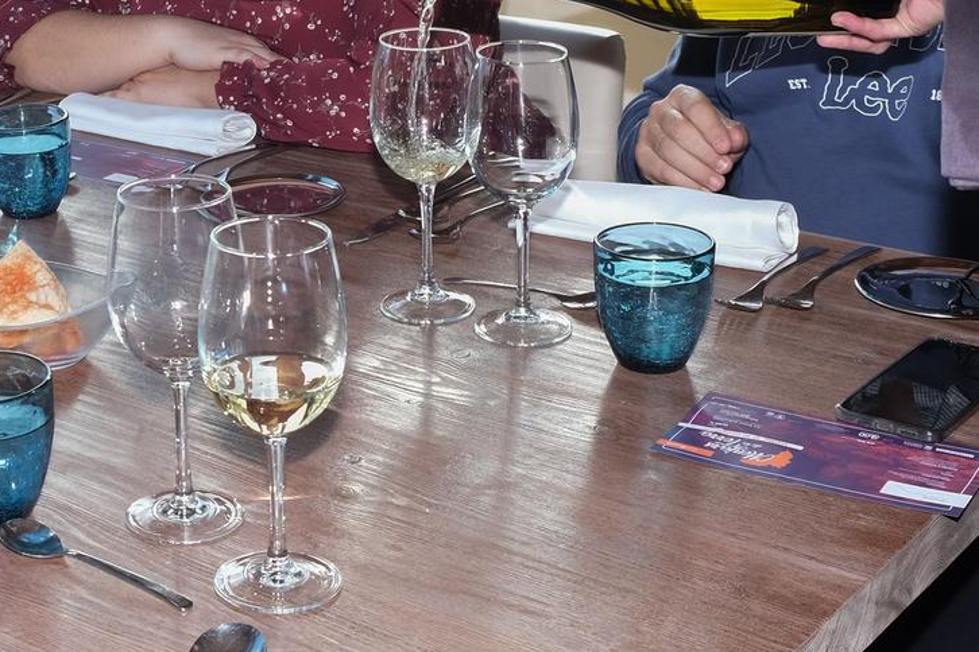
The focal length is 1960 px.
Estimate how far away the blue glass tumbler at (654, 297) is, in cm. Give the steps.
Edge pixels: (654, 222), (654, 373)
Real size ≈ 11.5 cm
Apparent size = 373 - 222 = 151 px
Depth = focal length × real size / apparent size = 1960 × 11.5 / 151 = 149.3 cm
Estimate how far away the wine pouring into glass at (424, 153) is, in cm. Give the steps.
Edge pixels: (424, 19), (424, 326)
Real size ≈ 24.7 cm
Apparent size = 326 - 19 = 307 px
Depth = focal length × real size / apparent size = 1960 × 24.7 / 307 = 157.7 cm
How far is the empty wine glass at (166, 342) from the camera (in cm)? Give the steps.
Edge pixels: (169, 177), (180, 544)
Real size ≈ 24.6 cm
Apparent size = √((180 - 169)² + (544 - 177)²) = 367 px
Depth = focal length × real size / apparent size = 1960 × 24.6 / 367 = 131.4 cm
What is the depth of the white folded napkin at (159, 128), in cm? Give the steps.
Edge pixels: (67, 115), (255, 137)
Real size ≈ 21.0 cm
Apparent size = √((255 - 67)² + (137 - 115)²) = 189 px
Depth = focal length × real size / apparent size = 1960 × 21.0 / 189 = 217.8 cm
